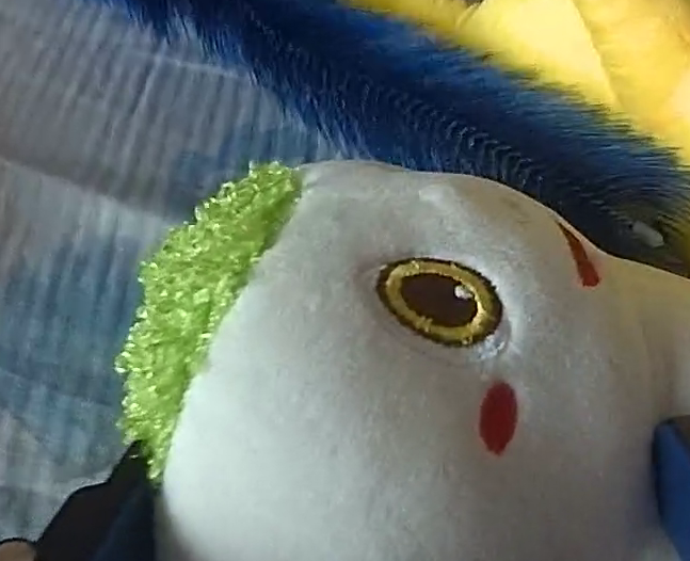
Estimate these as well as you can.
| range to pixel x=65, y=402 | 8.1in |
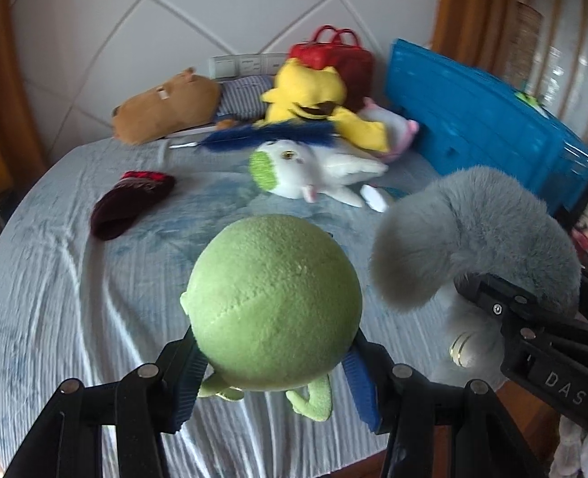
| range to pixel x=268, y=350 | 3.0in |
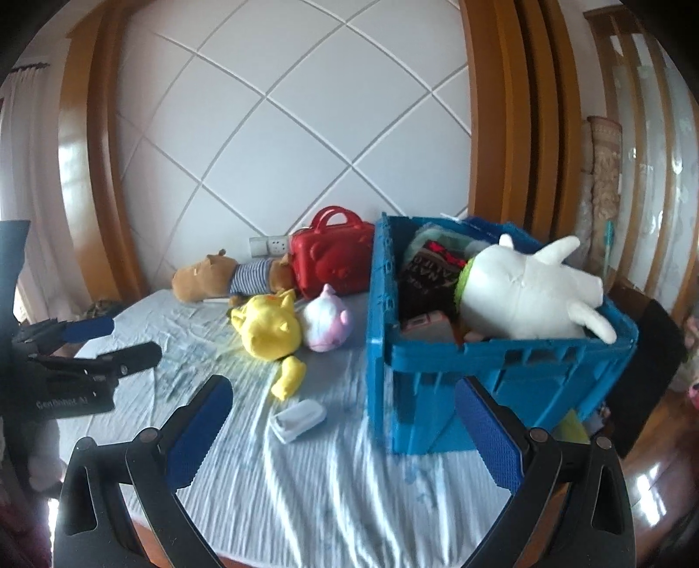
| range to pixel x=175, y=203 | 37.3in |
